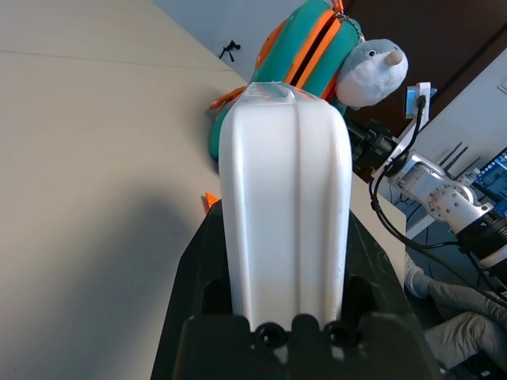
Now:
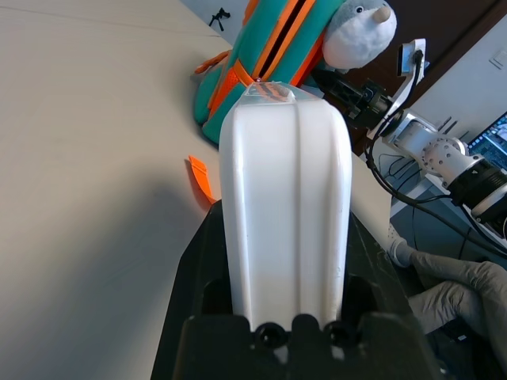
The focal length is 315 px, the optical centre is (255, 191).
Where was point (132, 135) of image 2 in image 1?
[151, 173]
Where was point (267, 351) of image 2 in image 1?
on the gripper
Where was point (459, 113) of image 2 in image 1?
[469, 139]
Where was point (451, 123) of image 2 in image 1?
[461, 149]
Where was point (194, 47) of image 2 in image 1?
[209, 83]
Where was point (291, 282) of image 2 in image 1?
moved
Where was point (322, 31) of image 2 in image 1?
[336, 72]
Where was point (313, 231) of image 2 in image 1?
moved
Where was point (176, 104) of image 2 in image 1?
[192, 141]
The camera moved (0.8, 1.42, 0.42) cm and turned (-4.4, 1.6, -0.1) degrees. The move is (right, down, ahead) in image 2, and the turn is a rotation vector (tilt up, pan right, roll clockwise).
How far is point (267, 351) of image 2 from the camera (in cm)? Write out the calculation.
Match in image 1: it moves with the camera, so can't triangulate
Estimated depth ≈ 5.7 cm
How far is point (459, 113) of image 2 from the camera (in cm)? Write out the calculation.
Match in image 1: (469, 139)
Lens distortion: small
With the camera's turn undone = (469, 139) rotated by (4.4, -1.6, 0.1) degrees = (460, 115)
Disparity in y = 115 - 113 = 2 px, too small to triangulate
Estimated depth ≈ 234.5 cm
